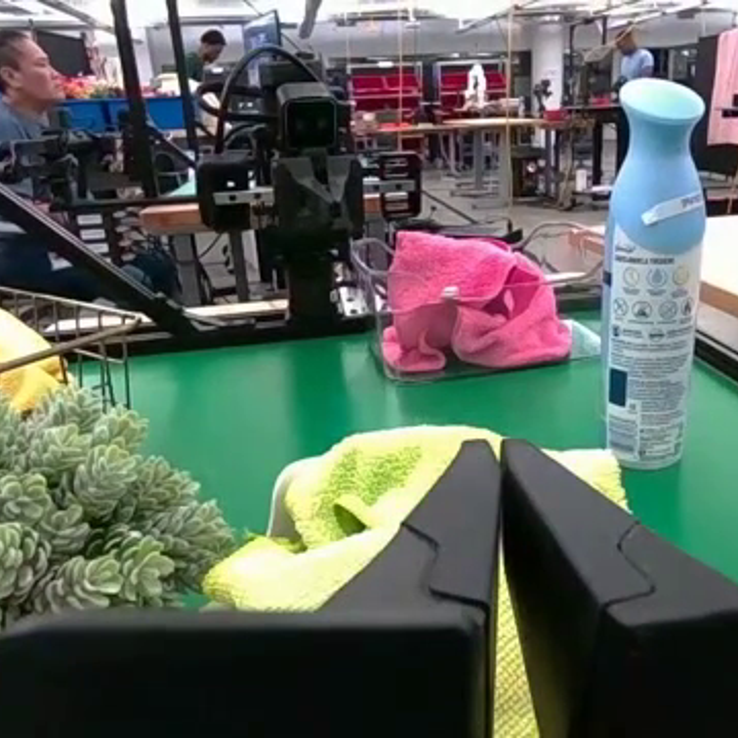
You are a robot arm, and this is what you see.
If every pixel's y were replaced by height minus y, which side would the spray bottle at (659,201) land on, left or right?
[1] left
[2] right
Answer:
[2]
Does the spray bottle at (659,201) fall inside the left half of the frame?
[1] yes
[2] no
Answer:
[2]
